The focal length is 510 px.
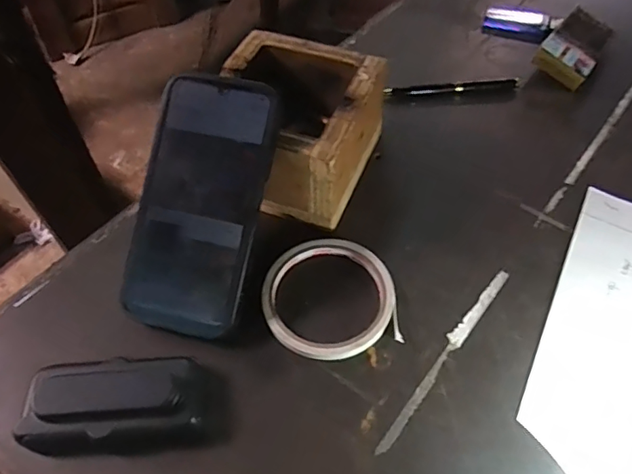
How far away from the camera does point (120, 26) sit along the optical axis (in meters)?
1.764

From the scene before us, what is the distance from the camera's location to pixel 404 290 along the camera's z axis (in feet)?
1.196

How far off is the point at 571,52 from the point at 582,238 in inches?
8.11

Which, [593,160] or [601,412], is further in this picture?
[593,160]

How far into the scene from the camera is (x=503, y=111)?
0.475 m

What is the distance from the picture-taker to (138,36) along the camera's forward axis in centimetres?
178.8

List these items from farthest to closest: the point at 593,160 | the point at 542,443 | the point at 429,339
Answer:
the point at 593,160 → the point at 429,339 → the point at 542,443

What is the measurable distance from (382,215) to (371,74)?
0.360ft

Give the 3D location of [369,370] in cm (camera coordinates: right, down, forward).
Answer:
(3.5, 8.7, 33.1)

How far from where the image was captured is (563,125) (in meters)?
0.459

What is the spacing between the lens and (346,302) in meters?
0.364

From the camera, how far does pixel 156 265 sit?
0.345m

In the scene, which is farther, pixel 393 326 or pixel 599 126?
pixel 599 126

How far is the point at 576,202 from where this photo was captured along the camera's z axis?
40.5 centimetres

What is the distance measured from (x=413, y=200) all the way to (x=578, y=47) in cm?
23.9

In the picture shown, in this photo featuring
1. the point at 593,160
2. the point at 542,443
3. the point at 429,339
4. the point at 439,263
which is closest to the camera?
the point at 542,443

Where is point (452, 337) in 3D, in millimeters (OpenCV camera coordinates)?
(92, 68, 342)

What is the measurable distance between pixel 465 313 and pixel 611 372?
9.6 cm

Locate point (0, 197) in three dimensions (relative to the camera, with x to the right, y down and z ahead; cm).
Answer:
(-91.5, -11.5, 146.8)

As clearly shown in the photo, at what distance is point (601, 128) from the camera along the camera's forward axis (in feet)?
1.503

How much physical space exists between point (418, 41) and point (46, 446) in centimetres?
49.6

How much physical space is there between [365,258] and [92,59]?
174.9cm
